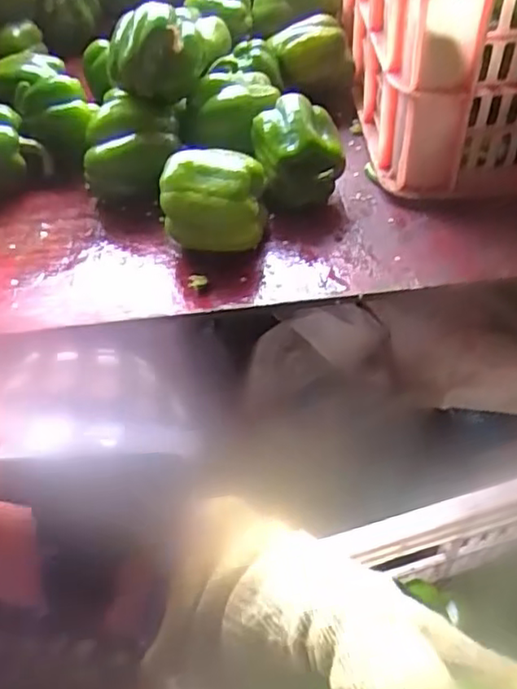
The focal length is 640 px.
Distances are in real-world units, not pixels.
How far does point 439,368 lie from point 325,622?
41.3cm

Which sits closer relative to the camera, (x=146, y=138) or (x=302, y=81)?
(x=146, y=138)

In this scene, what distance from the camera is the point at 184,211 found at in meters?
0.51

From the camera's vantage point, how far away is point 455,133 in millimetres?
526

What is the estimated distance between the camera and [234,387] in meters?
0.73

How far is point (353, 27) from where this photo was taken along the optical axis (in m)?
0.65

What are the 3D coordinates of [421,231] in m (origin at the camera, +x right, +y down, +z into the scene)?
(0.138, -0.095, 0.547)

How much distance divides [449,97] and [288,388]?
34.8cm

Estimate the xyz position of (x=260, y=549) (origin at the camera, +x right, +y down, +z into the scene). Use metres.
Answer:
(0.001, 0.077, 0.240)

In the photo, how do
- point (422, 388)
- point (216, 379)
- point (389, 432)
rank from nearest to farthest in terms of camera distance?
point (422, 388)
point (216, 379)
point (389, 432)

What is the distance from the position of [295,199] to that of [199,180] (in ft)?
0.34

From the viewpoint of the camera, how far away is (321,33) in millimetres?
644

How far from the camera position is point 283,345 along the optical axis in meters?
0.68

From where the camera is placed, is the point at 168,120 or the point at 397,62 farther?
the point at 168,120

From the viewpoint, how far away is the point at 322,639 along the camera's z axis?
0.657 feet

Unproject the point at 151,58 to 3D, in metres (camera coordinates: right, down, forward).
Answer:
(-0.090, -0.243, 0.545)

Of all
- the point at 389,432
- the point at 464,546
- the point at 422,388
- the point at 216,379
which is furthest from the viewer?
the point at 389,432

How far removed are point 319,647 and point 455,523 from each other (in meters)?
0.29

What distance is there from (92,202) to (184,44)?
0.16 meters

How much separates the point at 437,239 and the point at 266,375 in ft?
0.84

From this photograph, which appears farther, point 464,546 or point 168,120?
point 168,120

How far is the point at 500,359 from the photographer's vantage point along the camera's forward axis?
0.56 m

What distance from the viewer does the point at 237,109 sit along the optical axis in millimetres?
591
